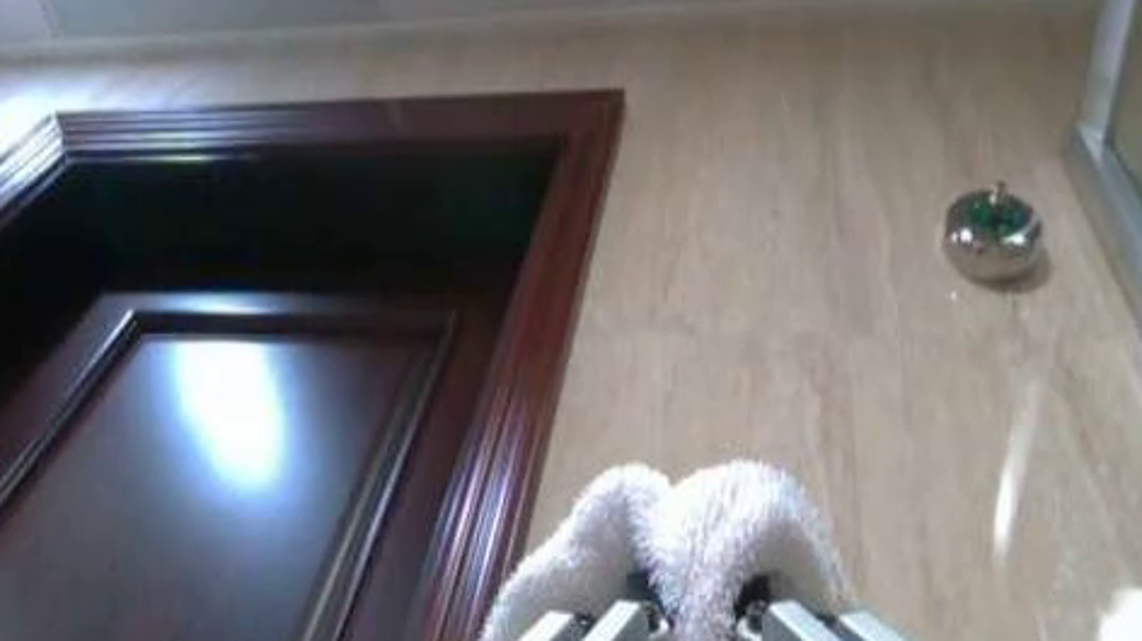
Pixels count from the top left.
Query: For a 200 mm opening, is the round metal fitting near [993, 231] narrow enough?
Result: yes
